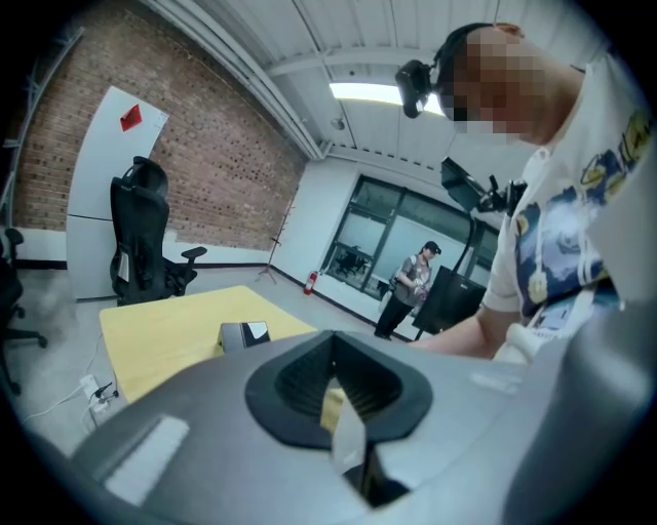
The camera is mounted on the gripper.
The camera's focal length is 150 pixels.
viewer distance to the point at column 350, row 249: 2.9 m.
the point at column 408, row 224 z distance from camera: 2.6 m.
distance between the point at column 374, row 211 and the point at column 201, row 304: 2.9 m.
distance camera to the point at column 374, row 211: 2.8 m.
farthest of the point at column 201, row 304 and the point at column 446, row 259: The point at column 446, row 259.
